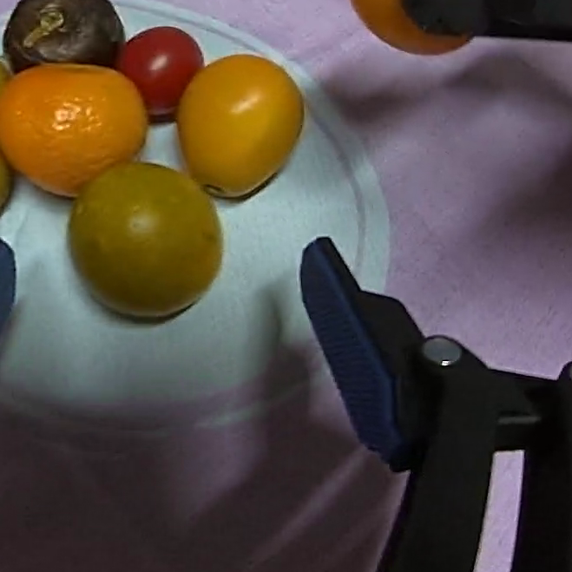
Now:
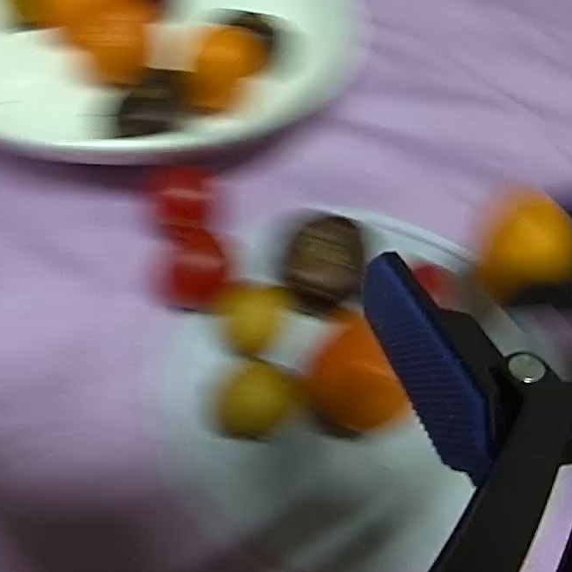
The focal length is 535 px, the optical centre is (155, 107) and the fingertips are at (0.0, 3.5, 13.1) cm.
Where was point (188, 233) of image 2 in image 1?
out of view
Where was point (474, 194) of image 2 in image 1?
out of view
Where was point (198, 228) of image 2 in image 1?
out of view
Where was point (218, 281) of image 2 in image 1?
out of view
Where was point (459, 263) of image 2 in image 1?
[227, 43]
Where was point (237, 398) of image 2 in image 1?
out of view
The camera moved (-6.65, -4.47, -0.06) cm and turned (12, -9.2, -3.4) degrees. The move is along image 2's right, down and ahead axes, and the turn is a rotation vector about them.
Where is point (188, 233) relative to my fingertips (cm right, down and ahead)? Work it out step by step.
In image 1: out of view, so can't triangulate
Depth by eye: about 18.6 cm
Right of the camera = (x - centre x) * depth / focal length = (188 - 155) * 18.6 / 535 = 1.1 cm
Down from the camera = (y - centre y) * depth / focal length = (233 - 107) * 18.6 / 535 = 4.4 cm
Offset = (right, down, depth) - fingertips = (1.1, 4.4, 18.6) - (0.0, 3.5, 13.1) = (1.1, 0.9, 5.5) cm
Between the fingers? no
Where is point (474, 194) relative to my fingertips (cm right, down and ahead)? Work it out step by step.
In image 1: out of view, so can't triangulate
Depth by eye: about 22.1 cm
Right of the camera: about 15.3 cm
Down from the camera: about 4.2 cm
Offset = (right, down, depth) - fingertips = (15.3, 4.2, 22.1) - (0.0, 3.5, 13.1) = (15.3, 0.7, 9.0) cm
Between the fingers? no
